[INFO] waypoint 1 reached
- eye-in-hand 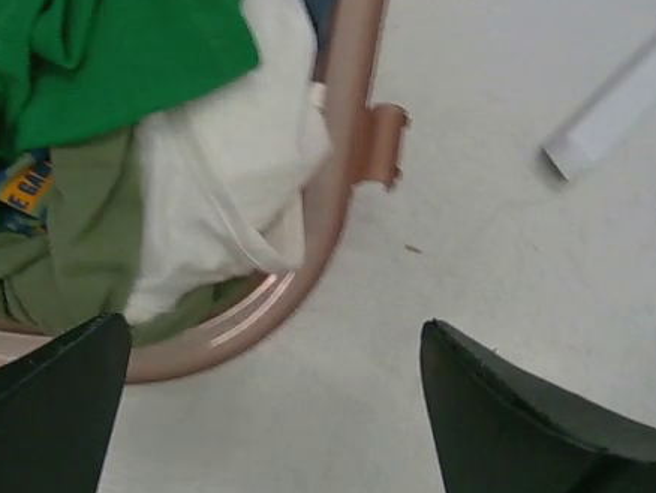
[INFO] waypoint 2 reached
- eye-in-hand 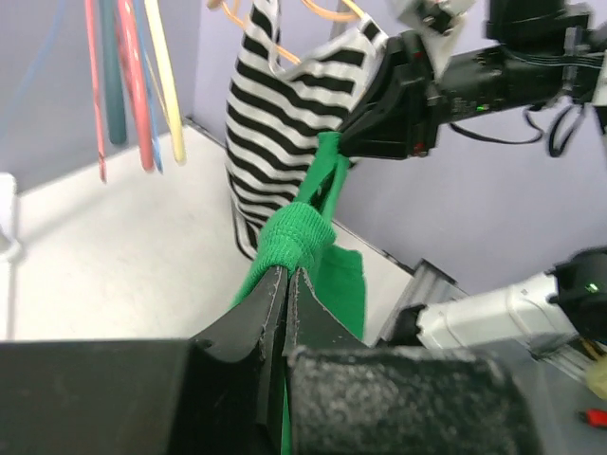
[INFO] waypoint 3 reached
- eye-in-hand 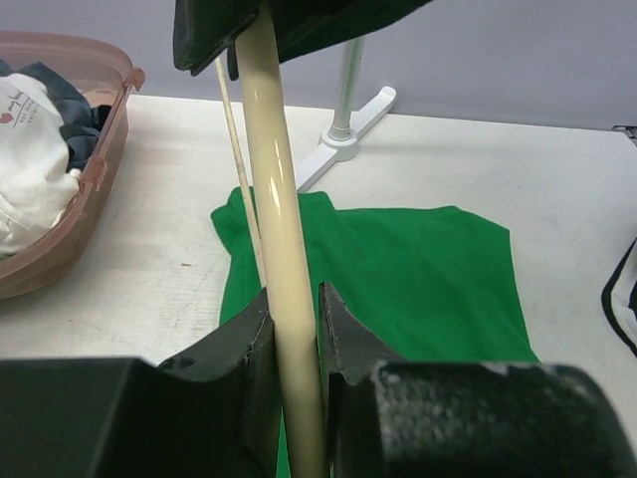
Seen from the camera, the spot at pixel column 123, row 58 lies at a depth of 514 millimetres.
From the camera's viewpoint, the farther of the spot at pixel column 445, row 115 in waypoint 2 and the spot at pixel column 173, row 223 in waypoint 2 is the spot at pixel column 173, row 223 in waypoint 2.
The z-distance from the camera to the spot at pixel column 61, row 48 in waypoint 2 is 647 millimetres.
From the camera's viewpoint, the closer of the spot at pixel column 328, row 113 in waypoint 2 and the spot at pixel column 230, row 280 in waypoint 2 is the spot at pixel column 328, row 113 in waypoint 2.
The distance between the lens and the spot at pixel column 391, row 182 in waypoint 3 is 560 millimetres.
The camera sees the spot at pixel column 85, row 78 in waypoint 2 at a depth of 716 millimetres.
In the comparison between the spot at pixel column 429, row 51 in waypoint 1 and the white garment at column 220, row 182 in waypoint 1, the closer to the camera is the white garment at column 220, row 182 in waypoint 1.
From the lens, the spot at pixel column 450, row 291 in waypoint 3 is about 431 millimetres away.
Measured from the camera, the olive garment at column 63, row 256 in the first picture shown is 207 millimetres away.
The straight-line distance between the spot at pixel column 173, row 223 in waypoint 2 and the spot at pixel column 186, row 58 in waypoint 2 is 420 millimetres.
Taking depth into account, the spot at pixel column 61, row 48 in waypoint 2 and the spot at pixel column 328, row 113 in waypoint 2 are 496 millimetres apart.
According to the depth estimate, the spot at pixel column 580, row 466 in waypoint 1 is 67 millimetres from the camera.
